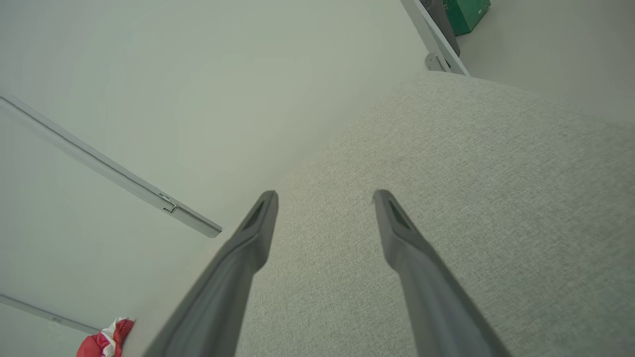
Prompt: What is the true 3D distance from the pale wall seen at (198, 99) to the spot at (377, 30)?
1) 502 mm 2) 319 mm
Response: 1

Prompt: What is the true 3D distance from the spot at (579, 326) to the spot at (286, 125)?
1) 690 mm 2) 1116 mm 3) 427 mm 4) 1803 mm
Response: 1

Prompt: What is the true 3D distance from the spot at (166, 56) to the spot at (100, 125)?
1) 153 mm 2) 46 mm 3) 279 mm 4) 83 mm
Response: 3

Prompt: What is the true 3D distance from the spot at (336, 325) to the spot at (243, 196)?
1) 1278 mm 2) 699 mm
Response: 2

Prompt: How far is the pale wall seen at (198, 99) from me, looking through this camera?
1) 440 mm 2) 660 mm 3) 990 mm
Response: 2

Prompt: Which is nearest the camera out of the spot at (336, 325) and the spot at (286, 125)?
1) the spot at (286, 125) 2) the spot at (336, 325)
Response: 2

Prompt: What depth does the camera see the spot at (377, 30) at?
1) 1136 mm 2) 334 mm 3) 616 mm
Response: 3

